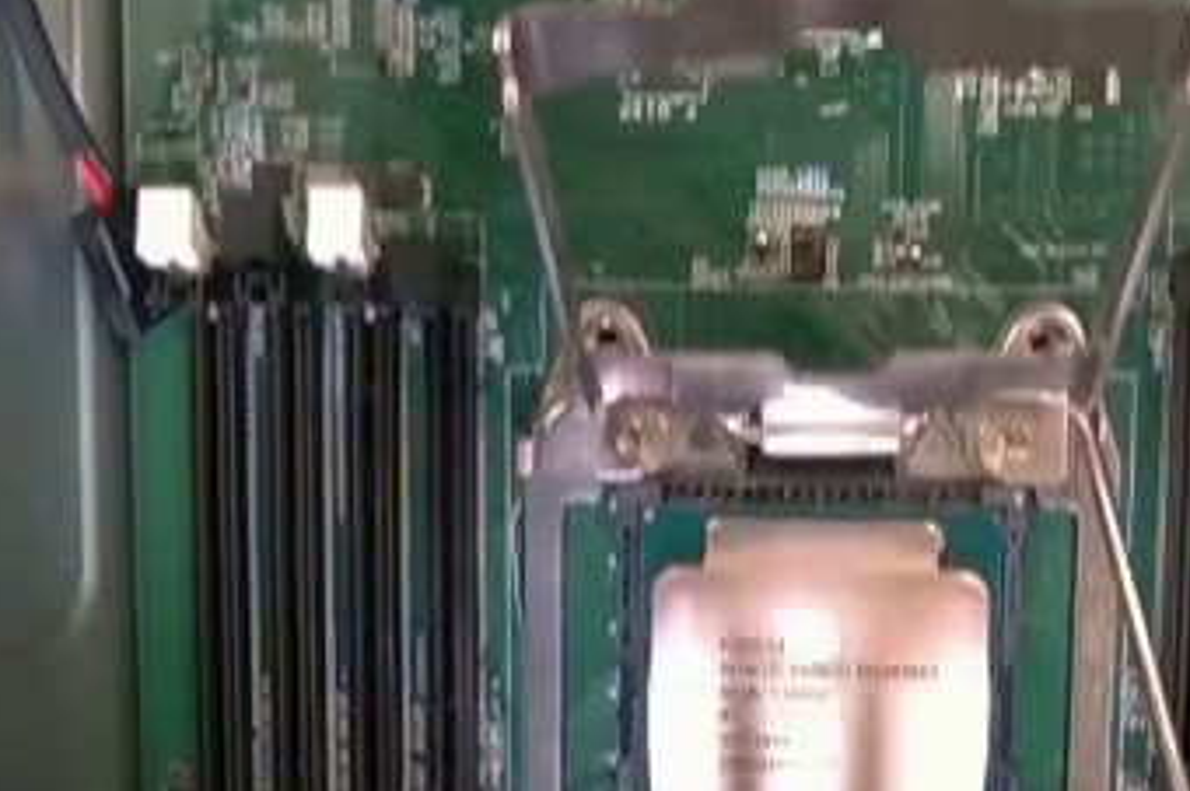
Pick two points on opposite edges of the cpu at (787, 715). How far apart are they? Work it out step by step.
Actual size ≈ 4.3 cm
Endpoints: (649, 715), (992, 715)
Apparent size = 992 − 649 = 343 px
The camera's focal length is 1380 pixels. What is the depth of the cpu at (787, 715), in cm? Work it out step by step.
Depth = focal length × actual size ÷ apparent size = 1380 × 4.3 ÷ 343 = 17.3 cm
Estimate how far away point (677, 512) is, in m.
0.176
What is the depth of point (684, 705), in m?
0.175
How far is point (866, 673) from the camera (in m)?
0.174
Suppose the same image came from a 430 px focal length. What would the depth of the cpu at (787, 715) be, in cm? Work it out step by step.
Depth = focal length × actual size ÷ apparent size = 430 × 4.3 ÷ 343 = 5.4 cm
